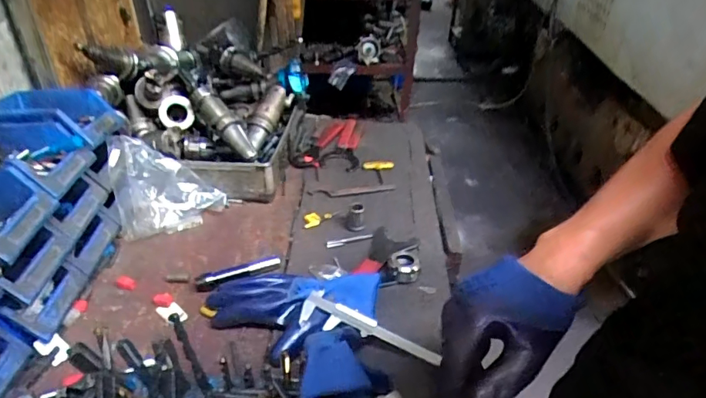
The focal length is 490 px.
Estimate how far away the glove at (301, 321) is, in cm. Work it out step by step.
Endpoints: (211, 319), (375, 319)
Physical size ≈ 20.9 cm
Size in the image = 375 - 211 = 164 px
Distance = focal length × physical size / size in the image = 490 × 20.9 / 164 = 62.4 cm
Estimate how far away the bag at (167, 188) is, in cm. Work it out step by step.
Endpoints: (114, 196), (226, 196)
Physical size ≈ 17.6 cm
Size in the image = 226 - 114 = 112 px
Distance = focal length × physical size / size in the image = 490 × 17.6 / 112 = 77.0 cm
